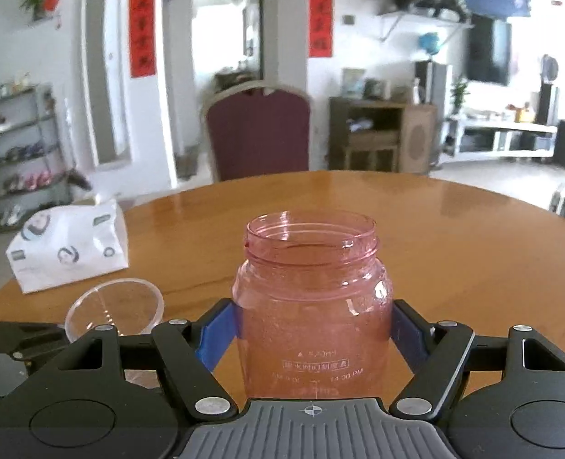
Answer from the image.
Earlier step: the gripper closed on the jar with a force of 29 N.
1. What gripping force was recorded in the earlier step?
The recorded gripping force was 29 N.
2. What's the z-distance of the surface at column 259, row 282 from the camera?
10.9 cm
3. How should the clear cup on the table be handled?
Grip gently and keep it upright.
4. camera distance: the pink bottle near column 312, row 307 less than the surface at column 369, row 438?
no
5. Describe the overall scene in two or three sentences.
A black gripper with blue pads is holding a translucent pink jar in front of a brown wooden table. A clear cup and a white packet are on the left side of the table. Behind it is a bright room with a dark red chair, a shoe rack and a wooden cabinet.
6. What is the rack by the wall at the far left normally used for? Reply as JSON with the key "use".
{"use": "storing shoes"}
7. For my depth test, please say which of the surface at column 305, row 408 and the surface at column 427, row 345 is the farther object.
the surface at column 427, row 345
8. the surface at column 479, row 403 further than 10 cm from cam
no
